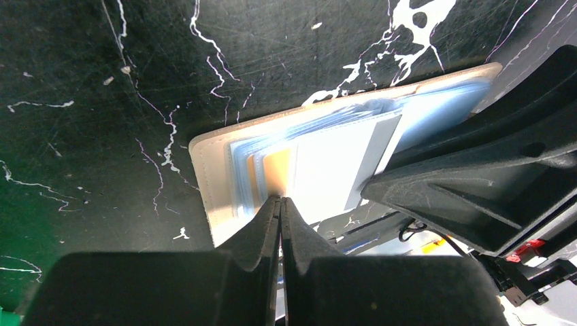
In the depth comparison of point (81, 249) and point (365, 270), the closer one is point (365, 270).
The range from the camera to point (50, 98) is 3 inches.
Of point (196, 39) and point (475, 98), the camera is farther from point (475, 98).
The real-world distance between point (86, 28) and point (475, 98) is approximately 7 inches.
